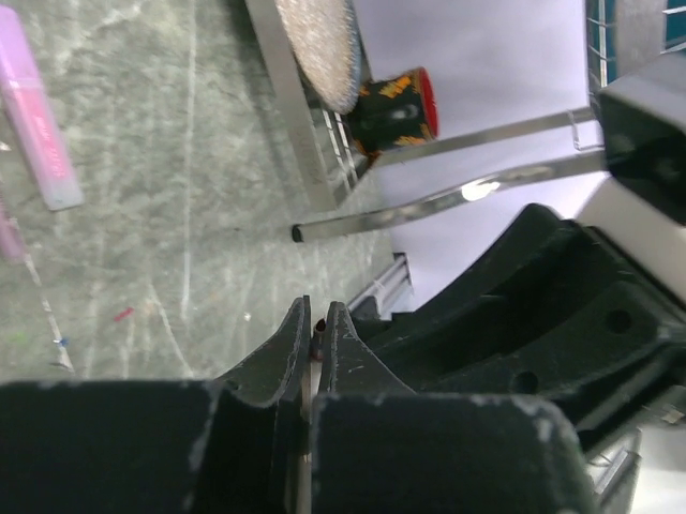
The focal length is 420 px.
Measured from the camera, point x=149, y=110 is 34.1 cm away.
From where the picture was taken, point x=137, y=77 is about 33.3 cm away.
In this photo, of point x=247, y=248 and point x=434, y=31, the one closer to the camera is point x=247, y=248.
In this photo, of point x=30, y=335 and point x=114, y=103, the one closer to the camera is point x=30, y=335.
